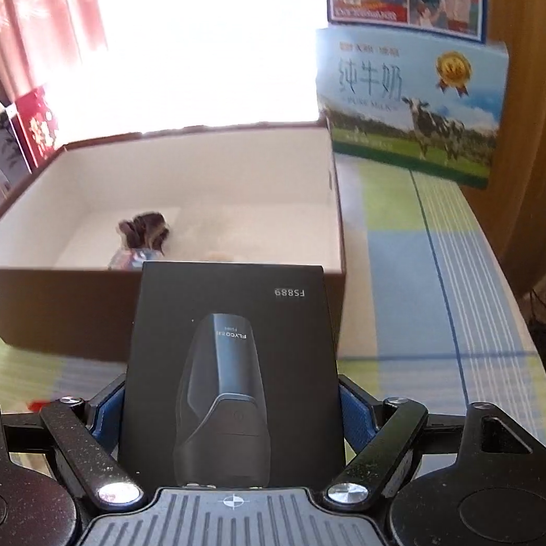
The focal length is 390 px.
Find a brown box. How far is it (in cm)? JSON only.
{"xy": [240, 193], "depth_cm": 48.1}
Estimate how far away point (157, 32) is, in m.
1.375
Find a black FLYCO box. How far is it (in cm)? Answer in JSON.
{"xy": [232, 393], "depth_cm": 11.2}
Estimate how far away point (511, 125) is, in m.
0.563
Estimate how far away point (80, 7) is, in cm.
112.5
